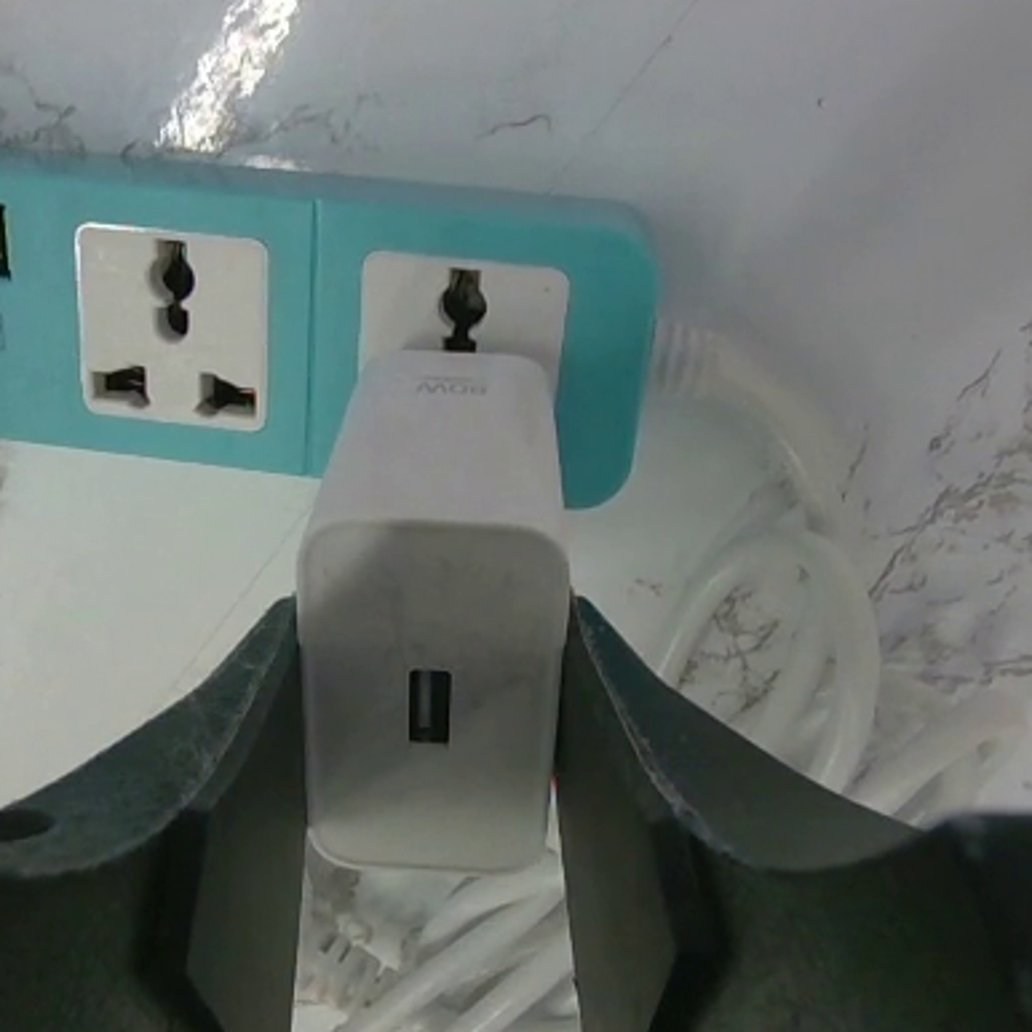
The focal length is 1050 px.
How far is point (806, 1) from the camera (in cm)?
17.5
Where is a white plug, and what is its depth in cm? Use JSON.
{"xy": [431, 533], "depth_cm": 11.8}
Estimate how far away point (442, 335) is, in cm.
17.3
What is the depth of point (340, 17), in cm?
18.6
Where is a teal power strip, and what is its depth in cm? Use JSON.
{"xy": [199, 340], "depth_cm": 17.9}
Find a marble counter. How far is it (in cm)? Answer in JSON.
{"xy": [987, 46], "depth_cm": 17.3}
